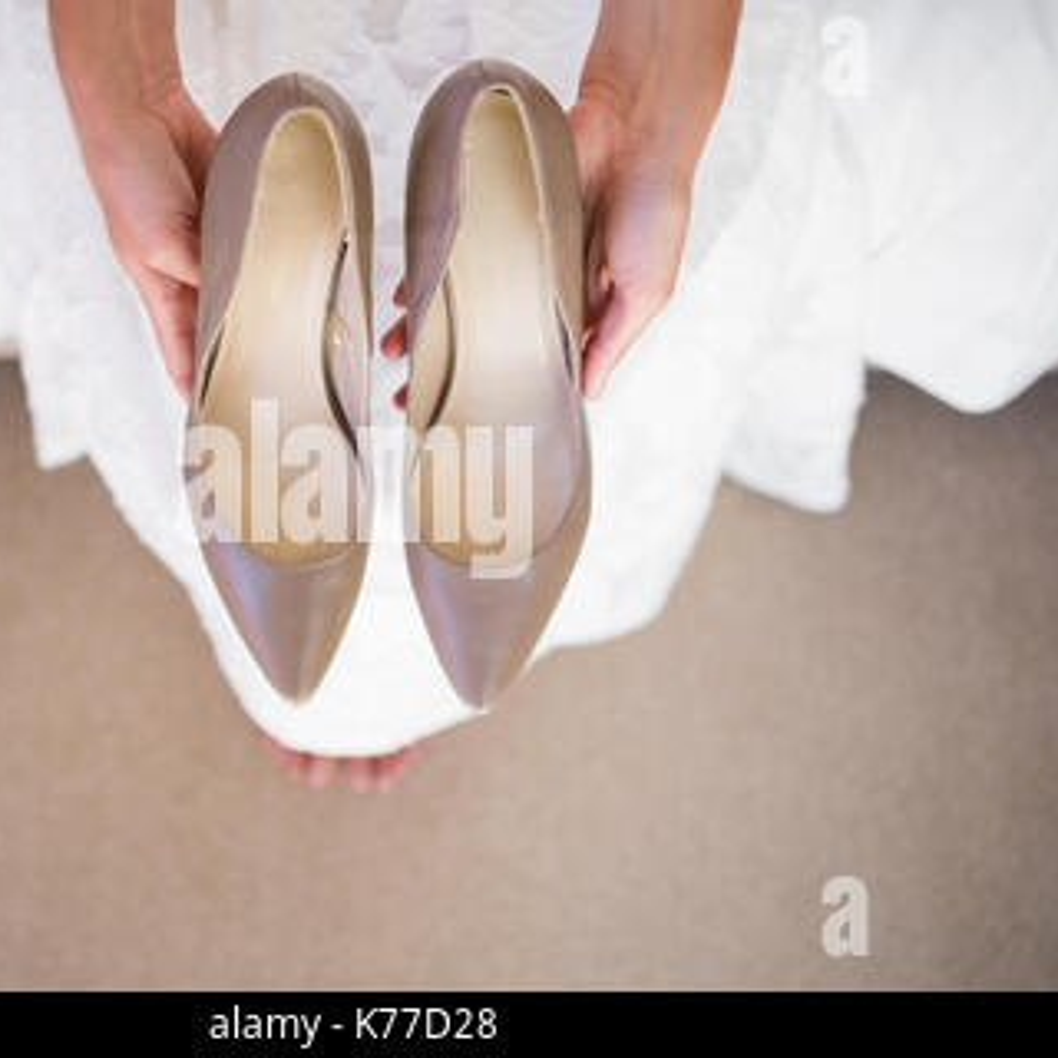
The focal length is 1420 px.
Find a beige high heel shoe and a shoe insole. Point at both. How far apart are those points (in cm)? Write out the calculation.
Beige high heel shoe: pixel (490, 371), depth ≈ 55.3 cm
Shoe insole: pixel (497, 355), depth ≈ 55.3 cm
Gap in the image plane ≈ 0.7 cm
Depth gap = 55.3 - 55.3 = 0.0 cm
Distance = √(gap in the image plane² + depth gap²) = √(0.7² + 0.0²) = 0.7 cm
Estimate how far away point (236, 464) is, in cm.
53.6
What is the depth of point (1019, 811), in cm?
71.5
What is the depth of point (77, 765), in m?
0.716
